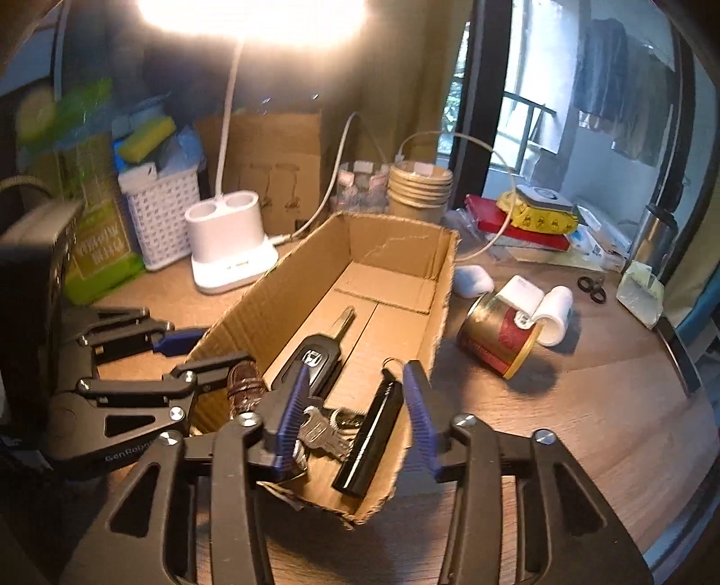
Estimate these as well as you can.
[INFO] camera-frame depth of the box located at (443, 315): 17 cm
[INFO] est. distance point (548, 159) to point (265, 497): 242 cm
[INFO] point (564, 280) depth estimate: 34 cm
